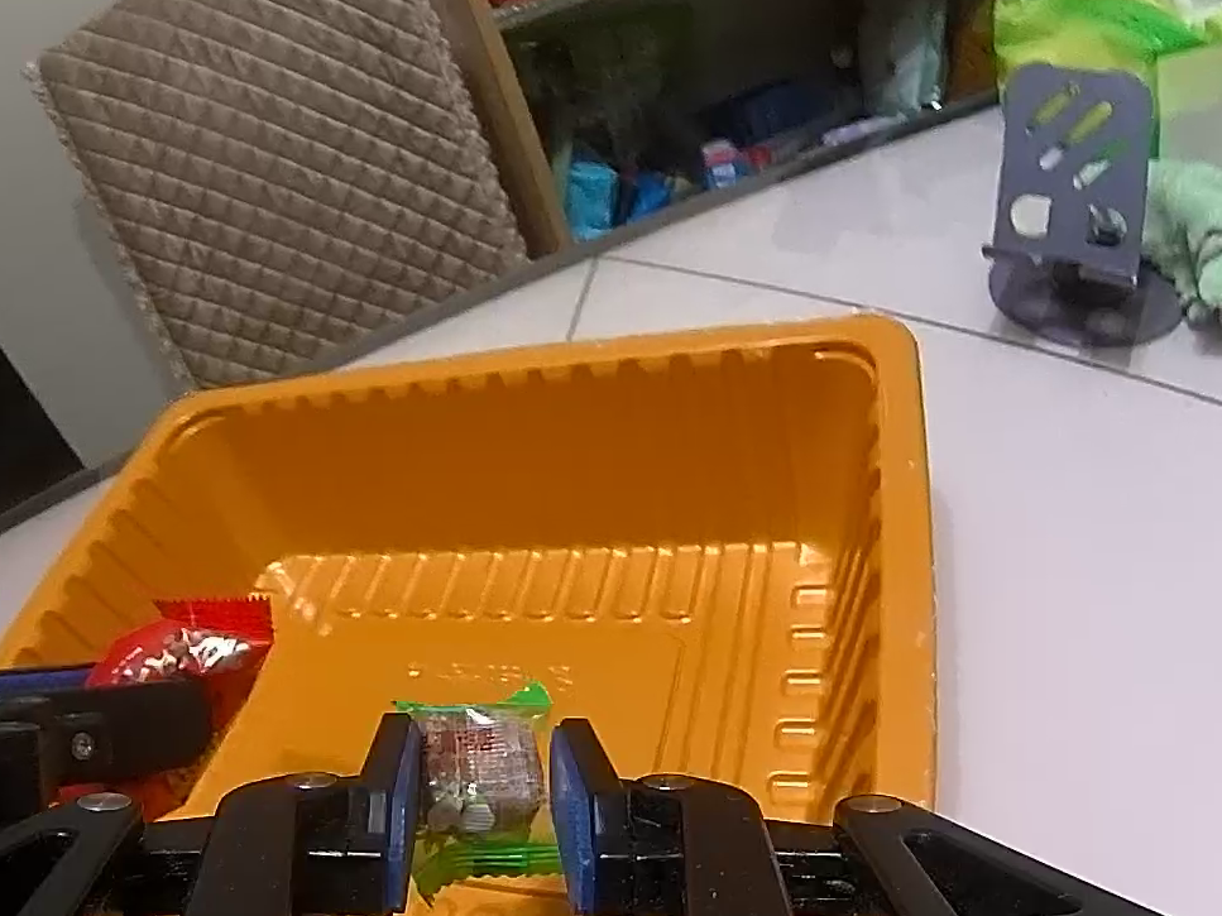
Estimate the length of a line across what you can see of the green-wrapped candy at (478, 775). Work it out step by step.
Physical size ≈ 2.5 cm
Endpoints: (470, 704), (490, 876)
Size in the image = √((490 − 470)² + (876 − 704)²) = 173 px
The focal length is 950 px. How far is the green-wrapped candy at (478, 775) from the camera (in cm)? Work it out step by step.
Distance = focal length × physical size / size in the image = 950 × 2.5 / 173 = 13.7 cm
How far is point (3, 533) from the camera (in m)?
0.488
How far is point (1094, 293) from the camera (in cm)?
32.0
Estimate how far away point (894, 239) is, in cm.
39.9
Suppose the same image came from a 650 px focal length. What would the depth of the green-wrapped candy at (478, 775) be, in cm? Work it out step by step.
Distance = focal length × physical size / size in the image = 650 × 2.5 / 173 = 9.4 cm
